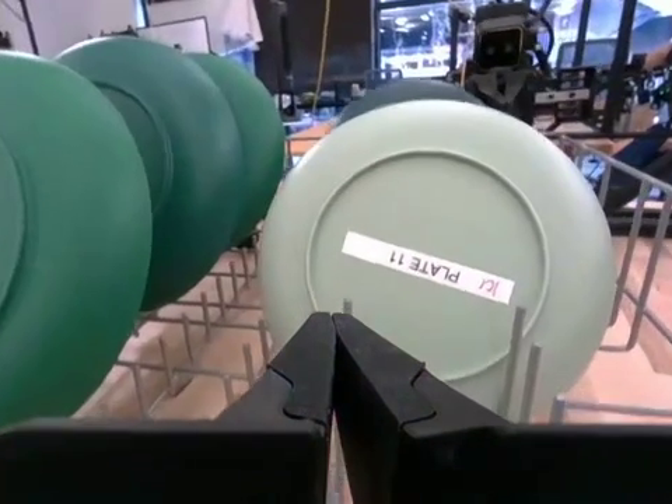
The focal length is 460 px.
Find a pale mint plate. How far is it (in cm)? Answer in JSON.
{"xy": [440, 266], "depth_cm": 21.7}
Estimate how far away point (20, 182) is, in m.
0.214
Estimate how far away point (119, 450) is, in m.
0.035
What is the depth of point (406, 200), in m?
0.225
